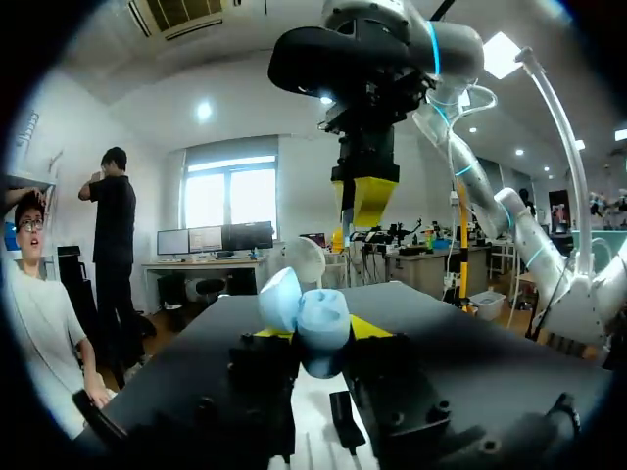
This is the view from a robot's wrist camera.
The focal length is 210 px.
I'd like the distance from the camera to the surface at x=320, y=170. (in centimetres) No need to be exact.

279 centimetres.

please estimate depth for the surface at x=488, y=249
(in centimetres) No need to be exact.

157 centimetres.

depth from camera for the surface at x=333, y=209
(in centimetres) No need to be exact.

280 centimetres.

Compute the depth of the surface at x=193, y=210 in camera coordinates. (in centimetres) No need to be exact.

267 centimetres.

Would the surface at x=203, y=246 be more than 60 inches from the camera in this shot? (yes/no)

Yes.

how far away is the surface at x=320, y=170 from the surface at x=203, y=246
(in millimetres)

1878 millimetres.

